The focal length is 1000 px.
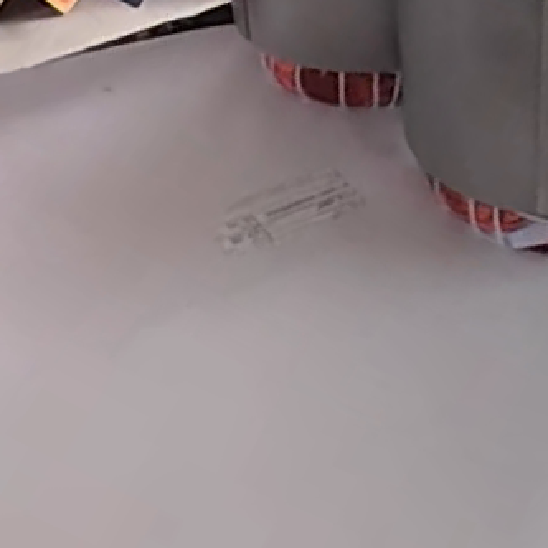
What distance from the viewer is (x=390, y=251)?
0.456 metres

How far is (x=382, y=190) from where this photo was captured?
49.2 cm

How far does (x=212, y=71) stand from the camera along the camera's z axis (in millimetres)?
593

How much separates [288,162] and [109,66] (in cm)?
14.4

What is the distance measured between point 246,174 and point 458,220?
11.6 cm

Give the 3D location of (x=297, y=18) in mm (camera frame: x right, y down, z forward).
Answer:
(12, -135, 520)

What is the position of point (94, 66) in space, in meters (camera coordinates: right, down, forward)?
(-0.107, -0.123, 0.591)

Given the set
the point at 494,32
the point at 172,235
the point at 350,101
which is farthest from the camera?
the point at 350,101

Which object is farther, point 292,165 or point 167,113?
point 167,113

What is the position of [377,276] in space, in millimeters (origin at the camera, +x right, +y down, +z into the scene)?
(46, 1, 444)

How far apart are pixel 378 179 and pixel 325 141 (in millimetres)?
49

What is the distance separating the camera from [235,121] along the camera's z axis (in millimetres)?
554

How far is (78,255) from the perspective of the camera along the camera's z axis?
48.4 cm

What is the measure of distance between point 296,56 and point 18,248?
0.177 metres

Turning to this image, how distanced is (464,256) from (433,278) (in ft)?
0.075

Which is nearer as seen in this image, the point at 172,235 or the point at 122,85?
the point at 172,235

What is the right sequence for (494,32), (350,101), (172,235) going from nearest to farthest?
(494,32), (172,235), (350,101)

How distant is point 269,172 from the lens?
51.4 centimetres

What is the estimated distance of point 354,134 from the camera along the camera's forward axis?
54.2cm

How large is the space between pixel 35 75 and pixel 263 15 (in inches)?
5.77

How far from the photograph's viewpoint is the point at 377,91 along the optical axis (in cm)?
54.1

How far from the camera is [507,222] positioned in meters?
0.439
